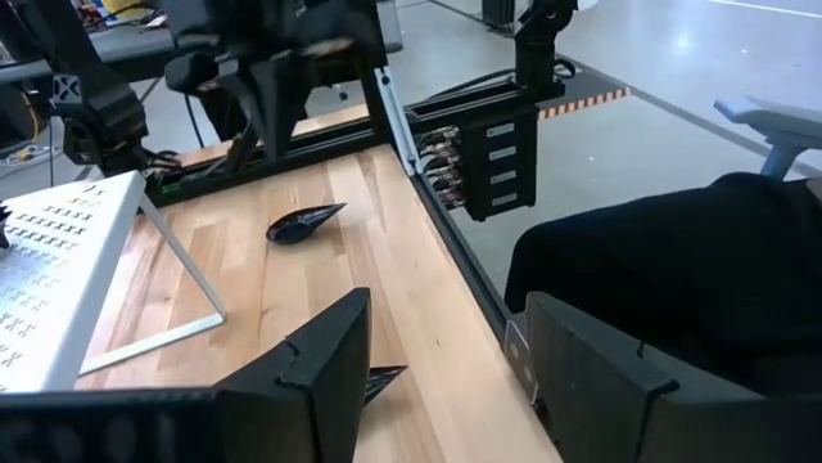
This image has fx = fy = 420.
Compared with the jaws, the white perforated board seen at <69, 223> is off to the left.
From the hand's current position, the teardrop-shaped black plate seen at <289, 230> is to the left.
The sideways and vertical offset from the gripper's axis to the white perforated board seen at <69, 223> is 22.2 centimeters left and 2.4 centimeters down.
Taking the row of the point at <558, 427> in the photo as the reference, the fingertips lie above it.
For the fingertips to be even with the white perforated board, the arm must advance 14.2 centimeters.
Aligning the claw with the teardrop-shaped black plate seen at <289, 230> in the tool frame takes 15.0 centimeters left and 9.7 centimeters down.
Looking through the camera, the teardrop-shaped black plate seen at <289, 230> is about 46.1 centimeters away.
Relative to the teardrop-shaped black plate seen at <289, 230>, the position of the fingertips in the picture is lower.
